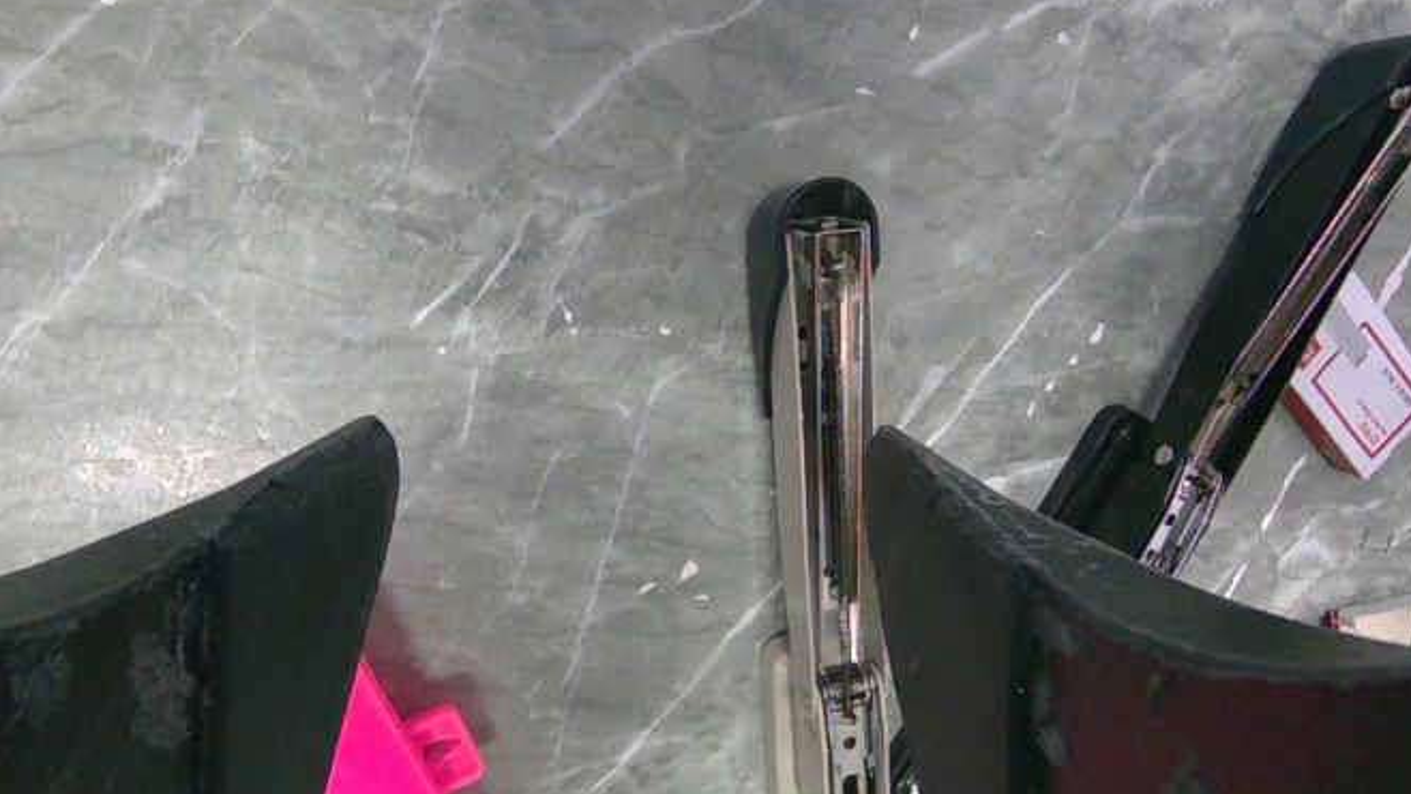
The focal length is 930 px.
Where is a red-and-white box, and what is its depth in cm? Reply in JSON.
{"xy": [1364, 400], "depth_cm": 30.2}
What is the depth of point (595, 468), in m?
0.26
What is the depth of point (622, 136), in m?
0.24
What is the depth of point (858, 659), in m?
0.26
